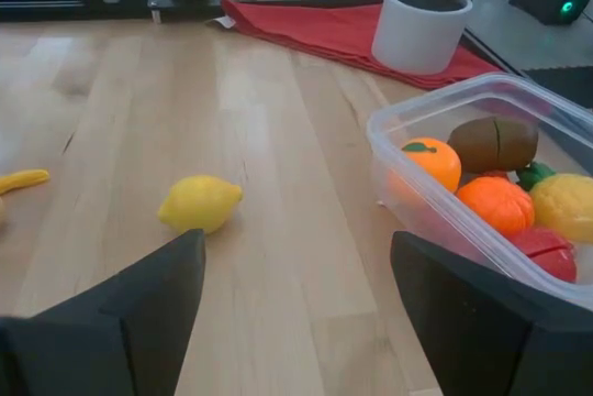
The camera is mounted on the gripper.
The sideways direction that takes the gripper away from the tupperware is left.
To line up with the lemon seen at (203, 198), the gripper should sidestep left.
